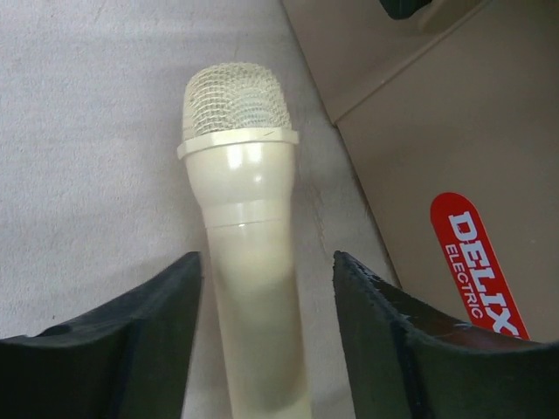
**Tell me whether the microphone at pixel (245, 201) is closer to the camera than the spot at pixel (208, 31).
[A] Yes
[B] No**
A

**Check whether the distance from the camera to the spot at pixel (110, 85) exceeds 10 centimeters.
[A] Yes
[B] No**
A

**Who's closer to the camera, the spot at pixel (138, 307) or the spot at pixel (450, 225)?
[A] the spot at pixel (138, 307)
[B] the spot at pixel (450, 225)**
A

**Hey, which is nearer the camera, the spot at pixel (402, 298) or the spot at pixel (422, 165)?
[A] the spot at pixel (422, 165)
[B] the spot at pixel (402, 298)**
B

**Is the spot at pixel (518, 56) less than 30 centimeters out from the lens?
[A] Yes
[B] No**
A

